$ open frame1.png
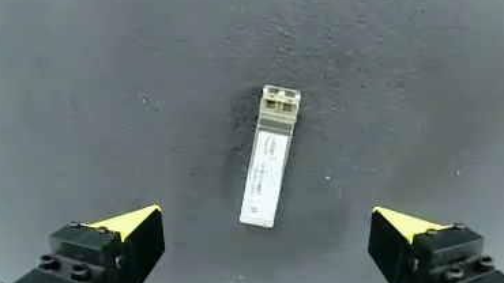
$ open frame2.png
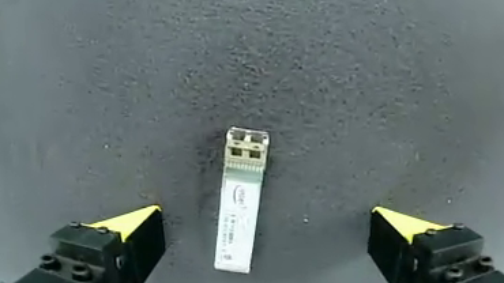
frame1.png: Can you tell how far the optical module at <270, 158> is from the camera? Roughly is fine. 107 mm
